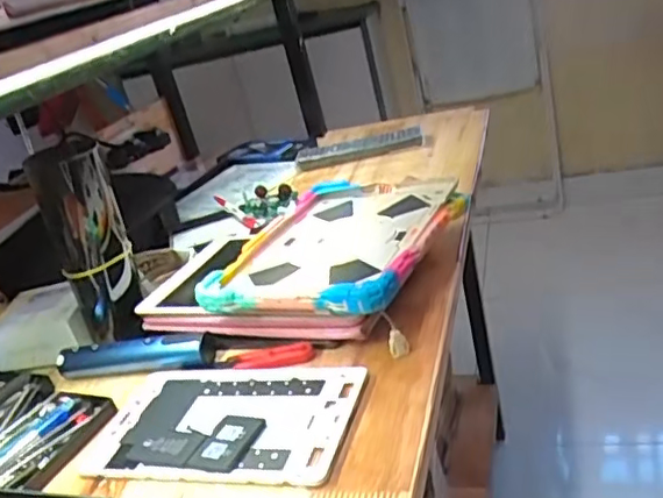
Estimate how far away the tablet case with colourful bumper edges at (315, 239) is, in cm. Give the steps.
Opposite edges: (195, 300), (466, 199)
Physical span ~ 28.4 cm
Apparent span = sqrt((466 - 195)**2 + (300 - 199)**2) = 289 px
Focal length ~ 680 px
Distance = focal length * physical span / apparent span = 680 * 28.4 / 289 = 66.8 cm
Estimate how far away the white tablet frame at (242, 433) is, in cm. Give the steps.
Opposite edges: (82, 473), (367, 370)
Physical span ~ 23.8 cm
Apparent span = sqrt((367 - 82)**2 + (473 - 370)**2) = 303 px
Distance = focal length * physical span / apparent span = 680 * 23.8 / 303 = 53.4 cm
